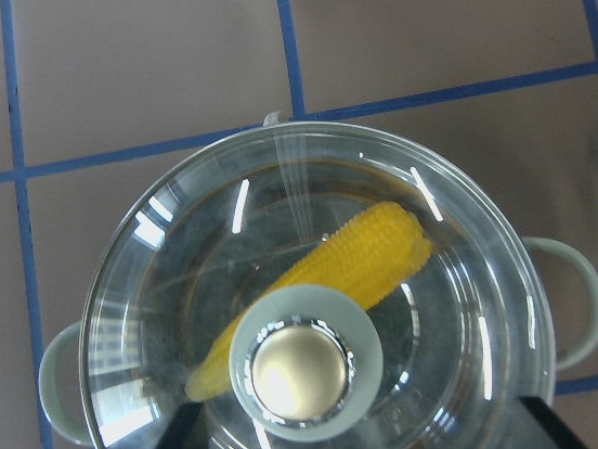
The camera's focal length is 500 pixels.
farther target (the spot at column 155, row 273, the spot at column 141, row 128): spot at column 141, row 128
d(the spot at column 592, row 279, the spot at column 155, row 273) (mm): 241
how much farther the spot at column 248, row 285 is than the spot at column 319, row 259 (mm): 47
